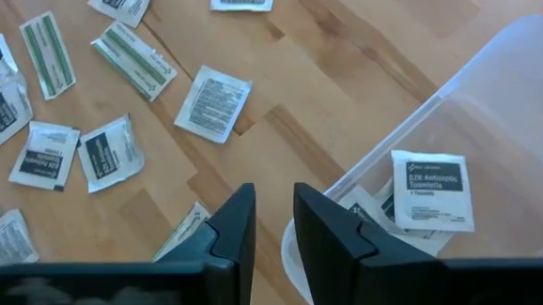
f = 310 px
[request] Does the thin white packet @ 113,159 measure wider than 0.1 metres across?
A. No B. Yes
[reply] A.
